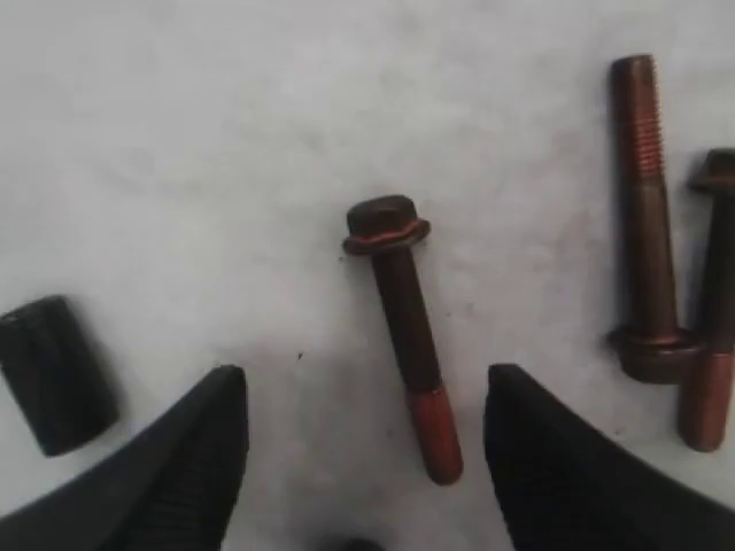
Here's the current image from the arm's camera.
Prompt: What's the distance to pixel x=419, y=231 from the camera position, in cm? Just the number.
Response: 12.1

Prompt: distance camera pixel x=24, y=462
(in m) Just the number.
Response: 0.144

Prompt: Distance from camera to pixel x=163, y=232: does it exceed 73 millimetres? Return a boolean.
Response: True

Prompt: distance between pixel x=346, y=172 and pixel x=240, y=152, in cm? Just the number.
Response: 2.5

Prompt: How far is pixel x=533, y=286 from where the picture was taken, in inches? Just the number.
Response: 5.4

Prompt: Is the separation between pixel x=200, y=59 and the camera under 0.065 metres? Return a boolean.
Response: False

